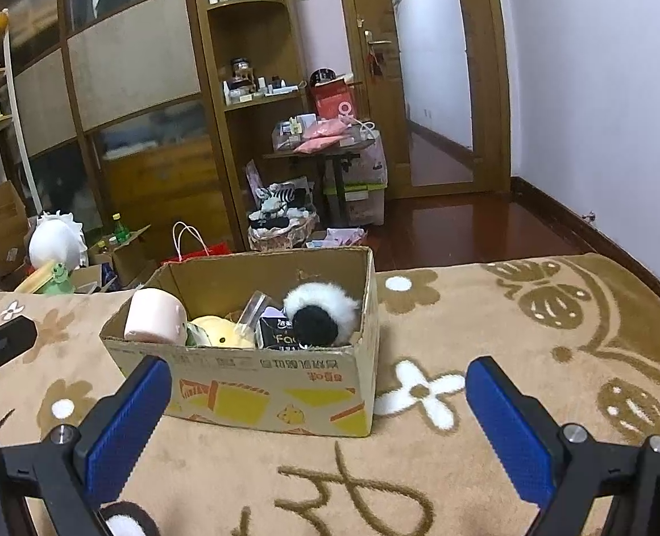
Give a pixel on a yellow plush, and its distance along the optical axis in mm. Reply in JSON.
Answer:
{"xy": [221, 333], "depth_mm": 345}

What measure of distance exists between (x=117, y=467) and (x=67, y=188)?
1.99 metres

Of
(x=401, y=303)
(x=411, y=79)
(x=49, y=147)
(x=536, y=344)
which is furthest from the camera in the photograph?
(x=411, y=79)

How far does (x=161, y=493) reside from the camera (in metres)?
0.24

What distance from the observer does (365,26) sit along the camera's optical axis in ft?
5.03

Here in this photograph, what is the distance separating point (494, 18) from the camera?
1.45m

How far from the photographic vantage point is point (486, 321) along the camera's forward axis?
36.9cm

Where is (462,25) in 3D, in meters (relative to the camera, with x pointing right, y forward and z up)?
(0.754, 1.514, 1.344)

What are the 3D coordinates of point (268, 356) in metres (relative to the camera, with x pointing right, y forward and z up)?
(-0.042, 0.237, -0.062)

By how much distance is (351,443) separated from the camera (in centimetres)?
27.4

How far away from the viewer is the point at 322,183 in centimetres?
163.7

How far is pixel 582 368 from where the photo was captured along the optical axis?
27.1cm

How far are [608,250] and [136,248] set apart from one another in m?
1.92

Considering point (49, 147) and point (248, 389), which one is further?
point (49, 147)

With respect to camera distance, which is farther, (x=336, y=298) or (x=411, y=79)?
(x=411, y=79)

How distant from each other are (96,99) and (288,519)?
1.65m

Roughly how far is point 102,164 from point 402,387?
1.68 metres

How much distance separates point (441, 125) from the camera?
72.38 inches
